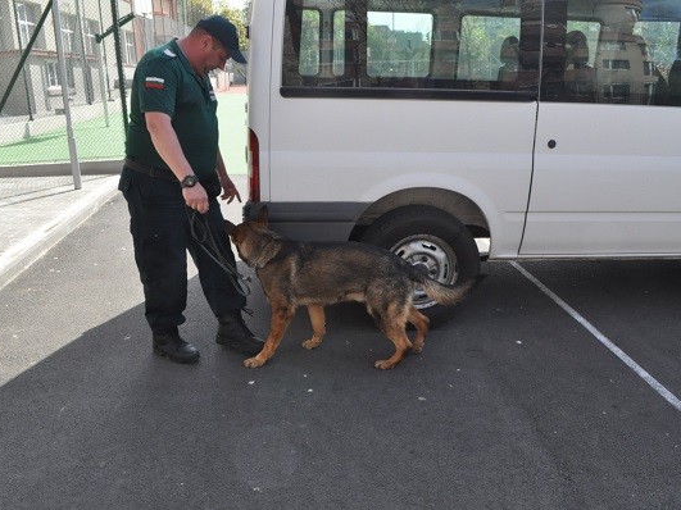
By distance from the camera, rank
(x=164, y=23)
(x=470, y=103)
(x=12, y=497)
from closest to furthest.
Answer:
(x=12, y=497) → (x=470, y=103) → (x=164, y=23)

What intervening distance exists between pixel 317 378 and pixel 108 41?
27.0 metres

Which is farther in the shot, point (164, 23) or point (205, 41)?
point (164, 23)

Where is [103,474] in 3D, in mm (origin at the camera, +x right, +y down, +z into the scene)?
(-1073, 995, 2821)

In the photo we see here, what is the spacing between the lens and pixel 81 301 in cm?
493

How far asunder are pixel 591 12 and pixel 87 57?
22524 mm

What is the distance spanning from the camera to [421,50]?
153 inches

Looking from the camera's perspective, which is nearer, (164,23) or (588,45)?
(588,45)

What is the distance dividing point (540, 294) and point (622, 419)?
1.90 m

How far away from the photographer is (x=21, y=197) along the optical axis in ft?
26.5

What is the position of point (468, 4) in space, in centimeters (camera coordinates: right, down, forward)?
(80, -156, 386)

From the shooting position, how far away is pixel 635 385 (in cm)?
361

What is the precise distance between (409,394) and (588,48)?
247 centimetres

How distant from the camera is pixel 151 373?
377 cm

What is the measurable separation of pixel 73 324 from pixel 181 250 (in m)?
1.32

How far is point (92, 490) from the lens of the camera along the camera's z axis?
272 centimetres

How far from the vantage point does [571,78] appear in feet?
13.0

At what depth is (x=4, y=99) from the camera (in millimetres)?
9657

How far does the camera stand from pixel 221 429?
317cm

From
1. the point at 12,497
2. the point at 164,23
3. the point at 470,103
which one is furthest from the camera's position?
the point at 164,23

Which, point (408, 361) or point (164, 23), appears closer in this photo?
point (408, 361)

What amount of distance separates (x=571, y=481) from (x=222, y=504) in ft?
5.05

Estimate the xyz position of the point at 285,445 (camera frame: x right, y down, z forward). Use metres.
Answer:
(-0.27, 0.93, 3.04)
